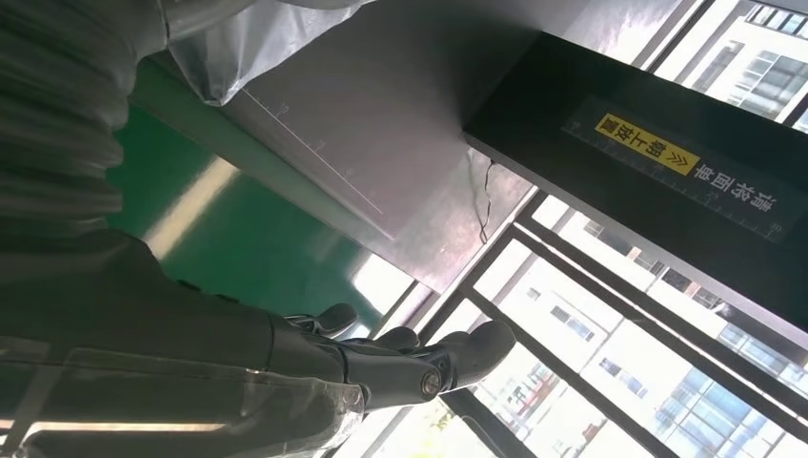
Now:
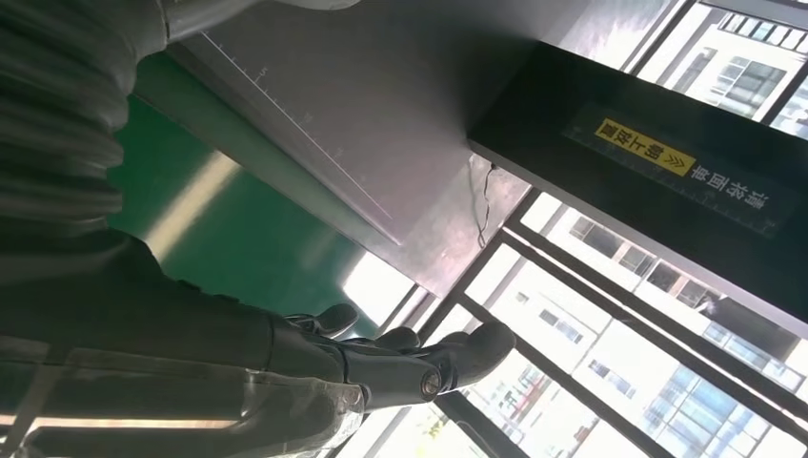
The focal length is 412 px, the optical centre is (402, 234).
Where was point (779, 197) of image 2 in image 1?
[788, 200]
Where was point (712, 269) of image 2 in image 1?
[716, 277]
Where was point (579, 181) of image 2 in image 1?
[577, 179]
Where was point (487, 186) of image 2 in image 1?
[488, 181]
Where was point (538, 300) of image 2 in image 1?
[550, 296]
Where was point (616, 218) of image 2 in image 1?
[617, 220]
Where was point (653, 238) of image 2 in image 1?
[655, 242]
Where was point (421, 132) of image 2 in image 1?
[414, 126]
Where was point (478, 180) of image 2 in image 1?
[479, 175]
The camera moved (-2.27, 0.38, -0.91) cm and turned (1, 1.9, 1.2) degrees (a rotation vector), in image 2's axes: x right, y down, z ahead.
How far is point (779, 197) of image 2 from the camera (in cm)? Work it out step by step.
Match in image 1: (788, 200)
Lens distortion: small
Corrected for the turn = (788, 200) rotated by (-1, -1.9, -1.2) degrees = (762, 200)
Parallax in x = 762 − 779 = -17 px
Pixels from centre = 762 − 402 = 360 px
Depth = (focal length × move right − pixels from centre × move ahead) ÷ parallax = (412 × (-2.27) − 360 × (-0.91)) ÷ (-17) = (-935.24 − (-327.6)) ÷ (-17) = -607.64 ÷ (-17) = 35.7 cm
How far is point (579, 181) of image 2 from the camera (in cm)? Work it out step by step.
Match in image 1: (577, 179)
Lens distortion: small
Corrected for the turn = (577, 179) rotated by (-1, -1.9, -1.2) degrees = (560, 184)
Parallax in x = 560 − 579 = -19 px
Pixels from centre = 560 − 402 = 158 px
Depth = (focal length × move right − pixels from centre × move ahead) ÷ parallax = (412 × (-2.27) − 158 × (-0.91)) ÷ (-19) = (-935.24 − (-143.78)) ÷ (-19) = -791.46 ÷ (-19) = 41.7 cm
